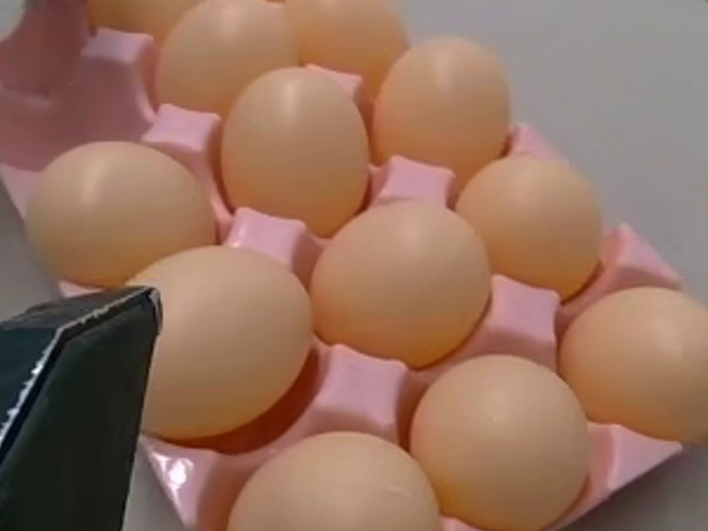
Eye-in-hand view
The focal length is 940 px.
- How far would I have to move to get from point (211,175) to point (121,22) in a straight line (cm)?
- 7.4 cm
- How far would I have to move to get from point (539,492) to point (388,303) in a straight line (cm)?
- 5.4 cm
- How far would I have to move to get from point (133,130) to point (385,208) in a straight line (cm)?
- 9.0 cm
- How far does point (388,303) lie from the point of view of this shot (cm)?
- 21.3 cm
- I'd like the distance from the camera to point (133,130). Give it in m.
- 0.275 m
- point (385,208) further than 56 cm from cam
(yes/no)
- No
